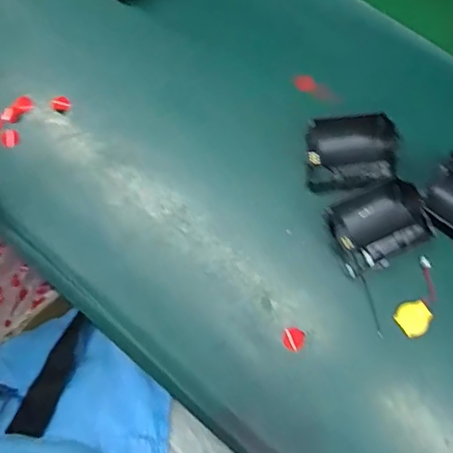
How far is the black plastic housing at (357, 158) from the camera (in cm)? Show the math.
Opposite edges: (305, 148), (398, 148)
Physical size ≈ 7.6 cm
Size in the image = 398 - 305 = 93 px
Focal length ≈ 510 px
Depth = focal length × physical size / size in the image = 510 × 7.6 / 93 = 41.7 cm
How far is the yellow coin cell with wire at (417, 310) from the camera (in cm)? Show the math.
Opposite edges: (430, 263), (399, 329)
Physical size ≈ 5.4 cm
Size in the image = √((430 - 399)² + (329 - 263)²) = 73 px
Depth = focal length × physical size / size in the image = 510 × 5.4 / 73 = 37.7 cm
